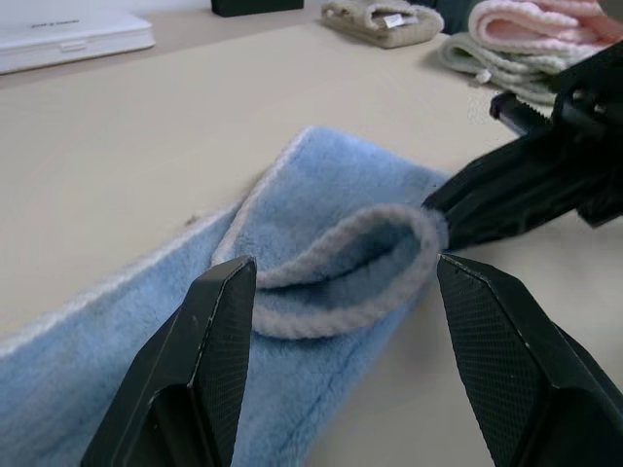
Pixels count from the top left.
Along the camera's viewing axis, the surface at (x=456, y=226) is 5.5 inches out.
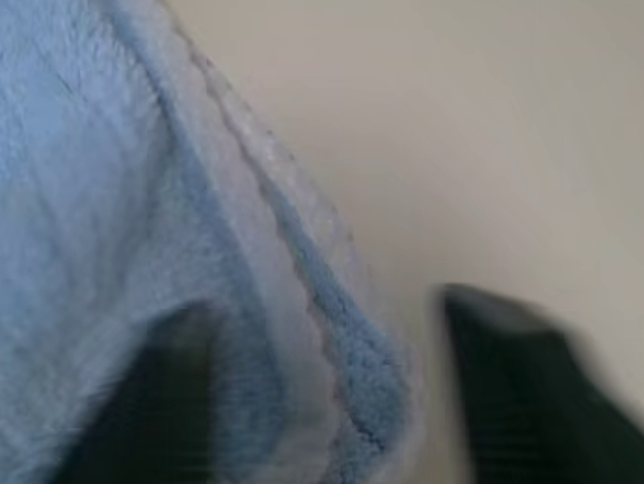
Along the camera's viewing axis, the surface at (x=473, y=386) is 3.4 inches out.
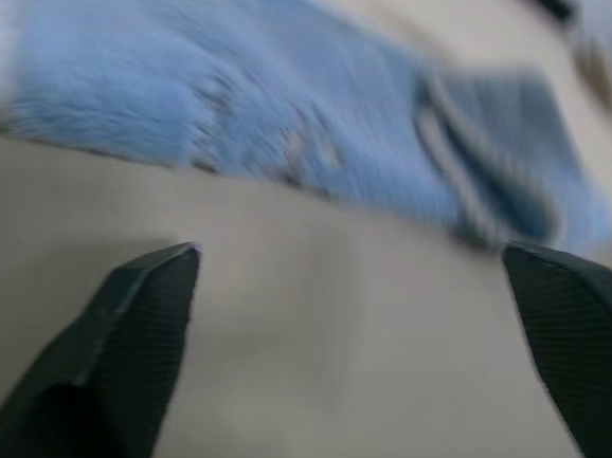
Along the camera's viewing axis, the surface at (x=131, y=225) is 4.0 inches out.
